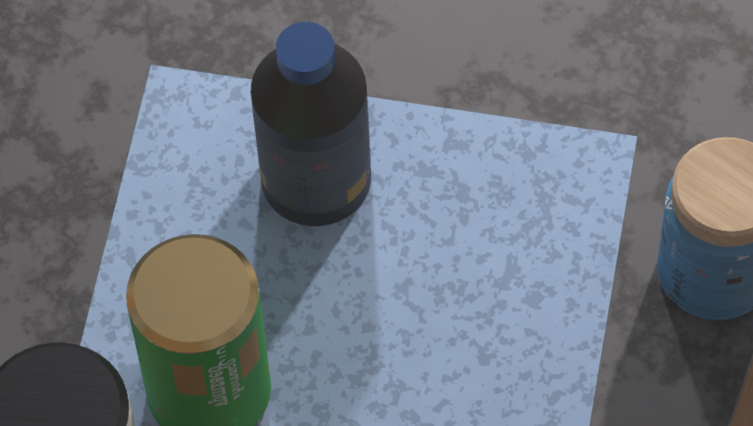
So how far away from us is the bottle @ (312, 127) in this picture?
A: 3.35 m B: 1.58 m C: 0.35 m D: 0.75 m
B: 1.58 m
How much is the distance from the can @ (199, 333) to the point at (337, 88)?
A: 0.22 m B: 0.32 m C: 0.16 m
C: 0.16 m
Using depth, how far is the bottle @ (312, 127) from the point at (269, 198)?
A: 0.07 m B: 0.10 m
B: 0.10 m
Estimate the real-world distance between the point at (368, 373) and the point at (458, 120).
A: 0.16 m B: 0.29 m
A: 0.16 m
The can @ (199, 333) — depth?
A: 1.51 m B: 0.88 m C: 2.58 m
A: 1.51 m
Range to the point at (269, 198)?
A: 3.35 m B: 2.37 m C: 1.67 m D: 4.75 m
C: 1.67 m
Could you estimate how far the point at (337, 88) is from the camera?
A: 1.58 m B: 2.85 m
A: 1.58 m
